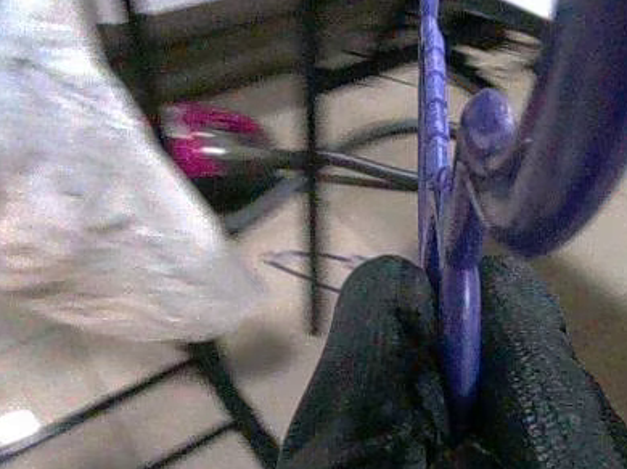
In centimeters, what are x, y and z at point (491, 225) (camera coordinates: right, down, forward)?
(1.5, -0.1, 5.5)

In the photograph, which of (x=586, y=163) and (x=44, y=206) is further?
(x=44, y=206)

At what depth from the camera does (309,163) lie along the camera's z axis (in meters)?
0.852

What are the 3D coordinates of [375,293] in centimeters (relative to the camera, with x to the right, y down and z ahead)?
(0.7, 0.7, 7.4)

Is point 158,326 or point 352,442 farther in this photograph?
point 158,326

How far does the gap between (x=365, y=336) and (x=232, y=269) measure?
0.612 metres

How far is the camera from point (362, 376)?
0.209 ft

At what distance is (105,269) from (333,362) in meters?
0.614

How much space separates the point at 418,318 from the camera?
2.75 inches

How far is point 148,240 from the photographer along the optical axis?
2.041 feet

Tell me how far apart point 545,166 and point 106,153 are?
0.539 meters

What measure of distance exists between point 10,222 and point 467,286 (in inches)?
23.99

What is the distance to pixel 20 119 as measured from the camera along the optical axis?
0.534 metres

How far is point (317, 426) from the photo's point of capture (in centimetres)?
6.3

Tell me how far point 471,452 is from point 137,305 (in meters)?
0.659

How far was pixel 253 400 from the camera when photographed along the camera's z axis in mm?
1004

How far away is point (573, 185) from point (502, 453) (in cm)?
2.6

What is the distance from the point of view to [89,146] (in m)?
0.547

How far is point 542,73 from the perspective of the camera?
4.7 centimetres

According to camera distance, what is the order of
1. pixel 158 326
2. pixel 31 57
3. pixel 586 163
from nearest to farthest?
pixel 586 163 → pixel 31 57 → pixel 158 326

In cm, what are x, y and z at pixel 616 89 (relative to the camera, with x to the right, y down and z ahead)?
(2.0, -1.0, 4.2)

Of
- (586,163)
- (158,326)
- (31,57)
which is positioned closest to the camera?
(586,163)
